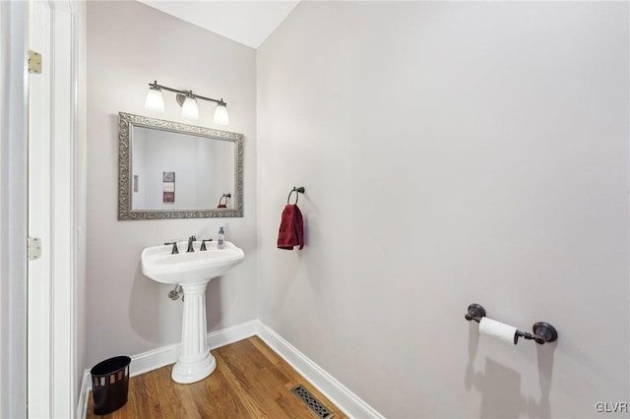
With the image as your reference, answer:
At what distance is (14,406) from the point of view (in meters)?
0.59

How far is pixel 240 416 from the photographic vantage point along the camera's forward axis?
59.9 inches

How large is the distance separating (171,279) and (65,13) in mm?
1433

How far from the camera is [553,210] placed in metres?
0.83

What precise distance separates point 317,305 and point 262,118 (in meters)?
1.64

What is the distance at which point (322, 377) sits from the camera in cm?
171

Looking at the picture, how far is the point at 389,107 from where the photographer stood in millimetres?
1304

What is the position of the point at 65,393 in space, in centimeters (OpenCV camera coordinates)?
(-112, 83, 117)

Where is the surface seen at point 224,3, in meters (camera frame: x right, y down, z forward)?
(-0.65, -1.48, 1.88)

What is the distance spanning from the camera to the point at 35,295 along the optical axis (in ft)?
3.69

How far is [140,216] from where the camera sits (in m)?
1.88

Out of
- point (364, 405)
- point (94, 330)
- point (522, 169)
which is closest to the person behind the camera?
point (522, 169)

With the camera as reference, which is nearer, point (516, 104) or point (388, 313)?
point (516, 104)

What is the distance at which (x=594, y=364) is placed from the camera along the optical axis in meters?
0.77

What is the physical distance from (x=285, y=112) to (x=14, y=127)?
1.60 metres

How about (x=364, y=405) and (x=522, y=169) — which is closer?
(x=522, y=169)

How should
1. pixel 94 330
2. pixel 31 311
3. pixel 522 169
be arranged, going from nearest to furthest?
pixel 522 169 → pixel 31 311 → pixel 94 330

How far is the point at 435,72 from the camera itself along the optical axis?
1.12 metres

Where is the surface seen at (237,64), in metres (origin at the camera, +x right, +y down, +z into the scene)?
(-0.69, -1.29, 2.31)

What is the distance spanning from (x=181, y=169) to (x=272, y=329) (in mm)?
1521

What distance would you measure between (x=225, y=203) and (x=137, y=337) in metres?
1.18

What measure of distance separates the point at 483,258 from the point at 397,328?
21.8 inches

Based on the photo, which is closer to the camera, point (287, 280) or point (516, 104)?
point (516, 104)
